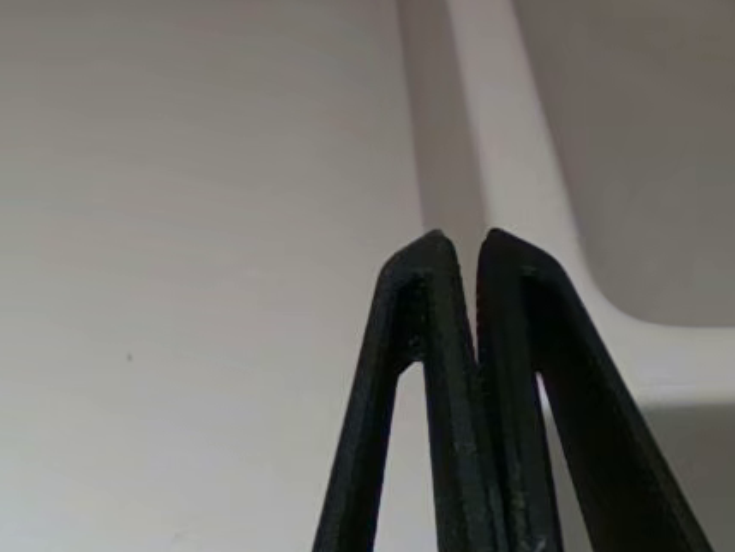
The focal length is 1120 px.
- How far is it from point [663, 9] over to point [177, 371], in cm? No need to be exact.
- 29 cm
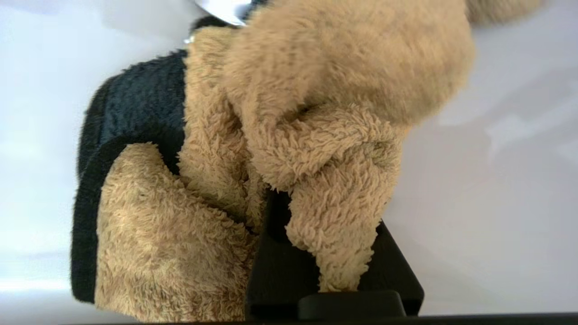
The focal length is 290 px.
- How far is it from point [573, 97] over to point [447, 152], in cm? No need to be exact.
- 5 cm
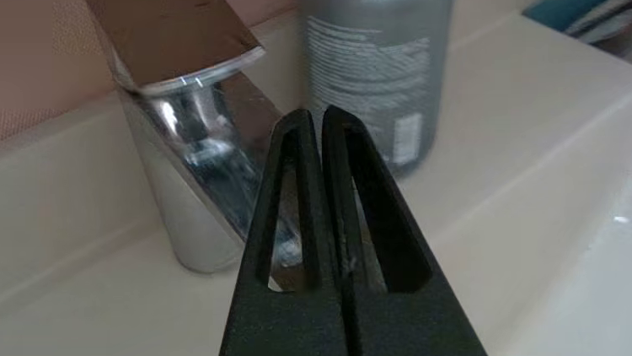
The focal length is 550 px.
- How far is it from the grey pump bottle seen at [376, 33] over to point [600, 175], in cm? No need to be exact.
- 22 cm
